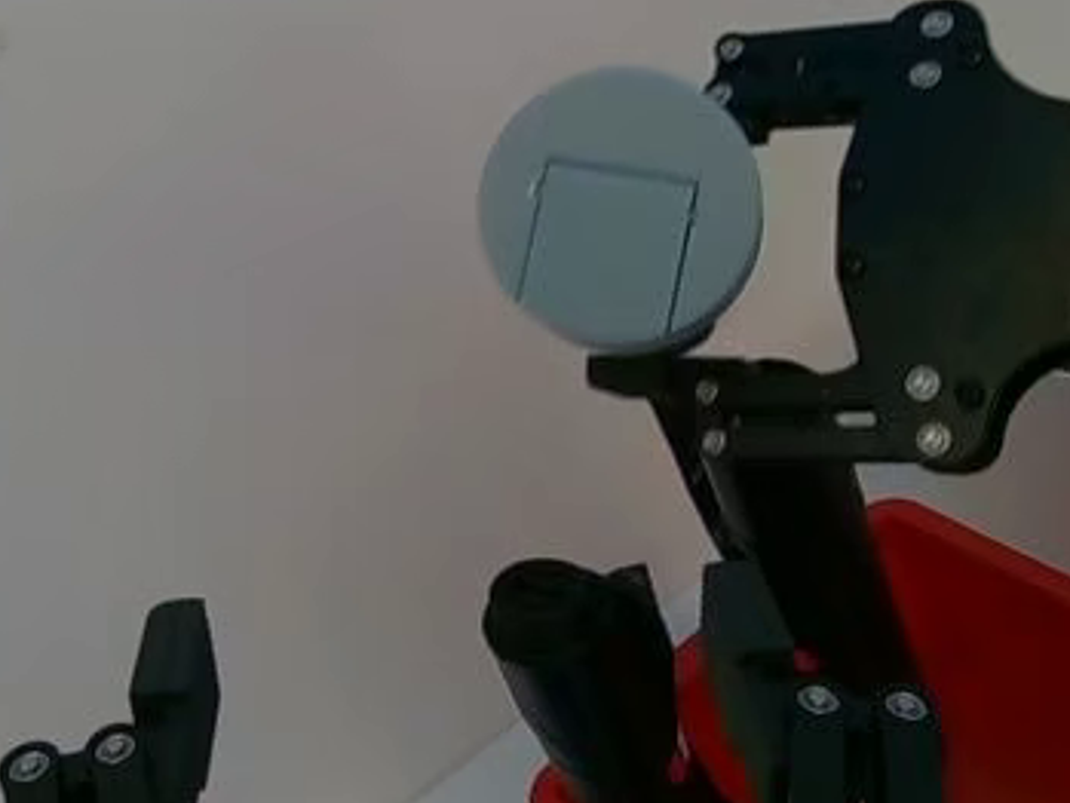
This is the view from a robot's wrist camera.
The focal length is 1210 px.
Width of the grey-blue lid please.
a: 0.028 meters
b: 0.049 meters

b: 0.049 meters

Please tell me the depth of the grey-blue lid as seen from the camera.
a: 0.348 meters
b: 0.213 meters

b: 0.213 meters

